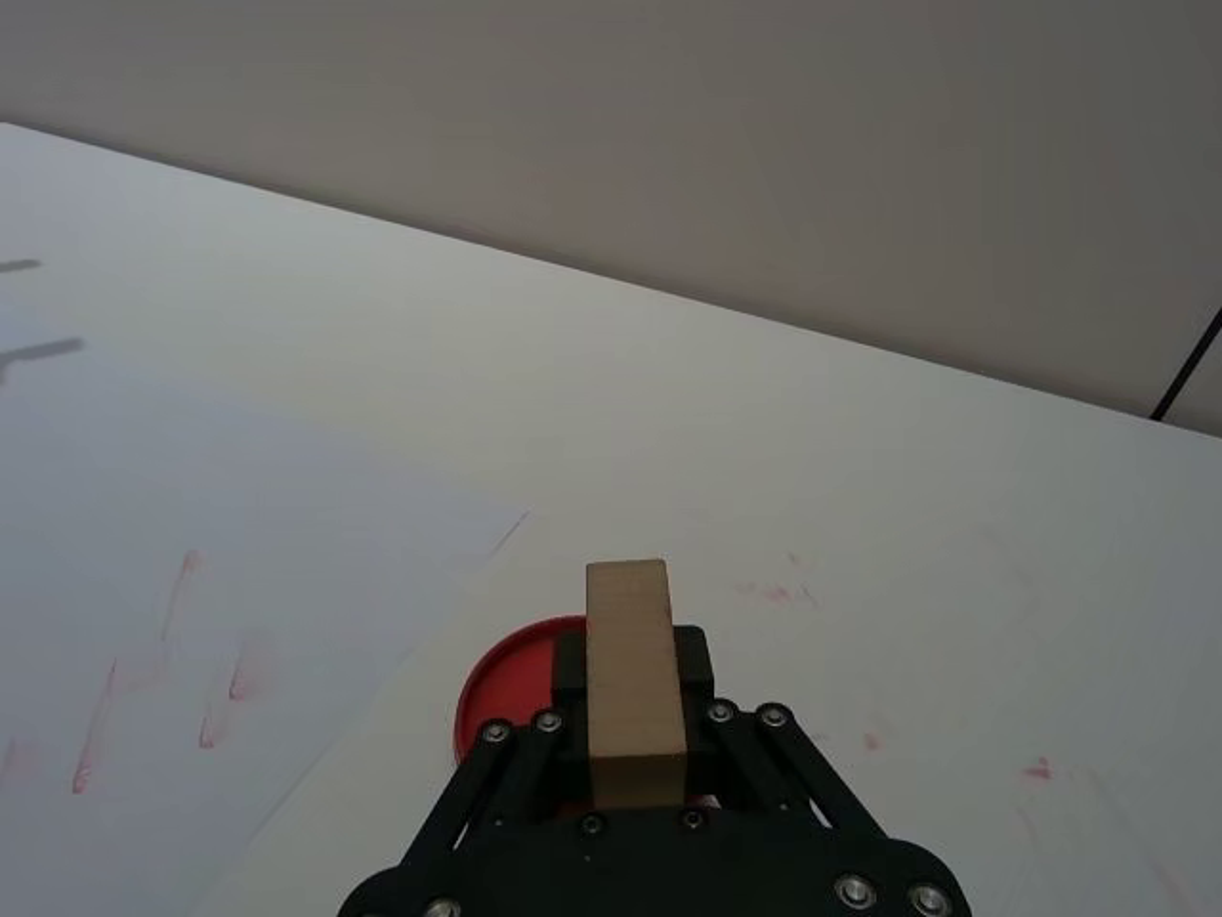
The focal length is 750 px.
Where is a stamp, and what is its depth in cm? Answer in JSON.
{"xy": [631, 673], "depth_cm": 14.6}
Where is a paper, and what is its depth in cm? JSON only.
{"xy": [212, 575], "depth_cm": 21.4}
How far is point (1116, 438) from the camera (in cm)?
32.1
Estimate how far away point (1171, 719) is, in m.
0.21
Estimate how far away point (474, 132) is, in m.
0.38
